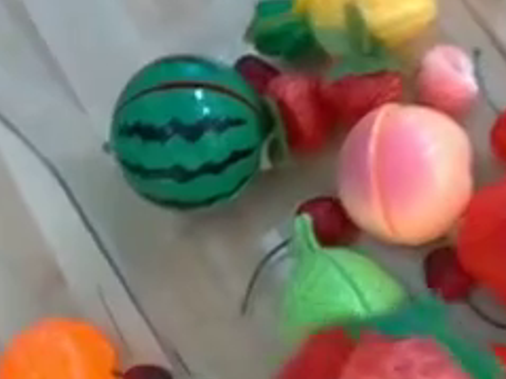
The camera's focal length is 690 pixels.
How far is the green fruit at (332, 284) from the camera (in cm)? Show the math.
Real size ~ 4.3 cm
Opposite edges: (290, 278), (405, 295)
Size in the image = sqrt((405 - 290)**2 + (295 - 278)**2) = 116 px
Depth = focal length * real size / size in the image = 690 * 4.3 / 116 = 25.6 cm
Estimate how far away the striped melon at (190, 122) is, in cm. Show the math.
Real size ~ 6.0 cm
Opposite edges: (163, 206), (211, 61)
Size in the image = sqrt((211 - 163)**2 + (206 - 61)**2) = 153 px
Depth = focal length * real size / size in the image = 690 * 6.0 / 153 = 27.1 cm
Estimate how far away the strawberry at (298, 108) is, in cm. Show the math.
Real size ~ 3.2 cm
Opposite edges: (289, 73), (311, 151)
Size in the image = sqrt((311 - 289)**2 + (151 - 73)**2) = 81 px
Depth = focal length * real size / size in the image = 690 * 3.2 / 81 = 27.3 cm
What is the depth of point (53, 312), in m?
0.326
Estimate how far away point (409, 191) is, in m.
0.251
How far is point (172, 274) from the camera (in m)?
0.315
